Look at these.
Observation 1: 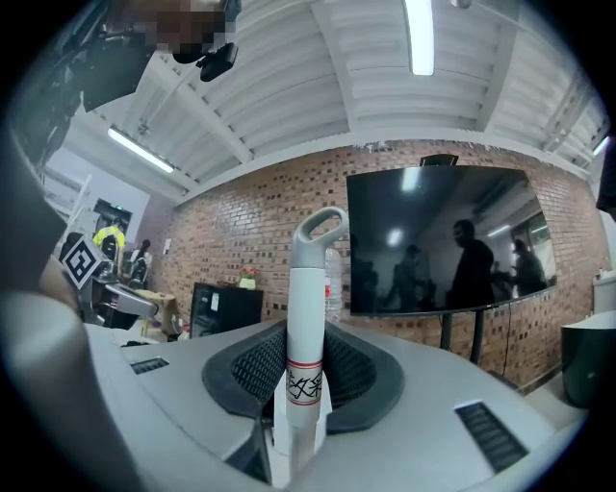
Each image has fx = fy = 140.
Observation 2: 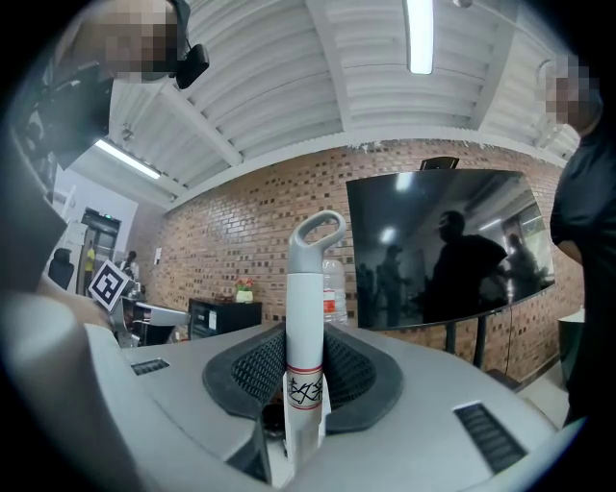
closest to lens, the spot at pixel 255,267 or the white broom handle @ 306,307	white broom handle @ 306,307
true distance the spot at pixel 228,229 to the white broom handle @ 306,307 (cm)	169.9
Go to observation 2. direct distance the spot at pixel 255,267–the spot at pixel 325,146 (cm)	144.4
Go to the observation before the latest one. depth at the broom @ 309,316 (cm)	7.6
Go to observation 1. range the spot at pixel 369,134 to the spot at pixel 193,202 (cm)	301.4
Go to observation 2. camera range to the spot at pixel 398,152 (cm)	111.6
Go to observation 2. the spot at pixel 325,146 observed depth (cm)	139.9
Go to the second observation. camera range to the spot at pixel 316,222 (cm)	9.5
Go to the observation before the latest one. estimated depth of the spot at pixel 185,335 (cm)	111.9
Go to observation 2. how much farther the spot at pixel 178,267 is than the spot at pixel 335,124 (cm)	22.4
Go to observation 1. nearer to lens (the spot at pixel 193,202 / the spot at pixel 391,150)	spot at pixel 391,150
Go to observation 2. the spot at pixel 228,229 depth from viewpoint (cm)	150.5
